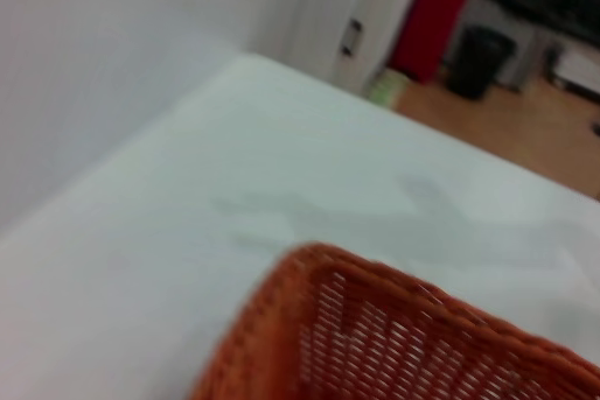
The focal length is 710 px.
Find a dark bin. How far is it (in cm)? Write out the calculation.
Position in the image: (479, 63)
Endpoints: (462, 95), (495, 31)
Span in pixels = √((495 − 462)² + (95 − 31)²) = 72 px
Actual span ≈ 26.3 cm
Depth = focal length × actual span ÷ span in pixels = 710 × 26.3 ÷ 72 = 259.3 cm
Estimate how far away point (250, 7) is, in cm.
75.0
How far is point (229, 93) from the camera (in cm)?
72.7
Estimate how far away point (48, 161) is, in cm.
49.0
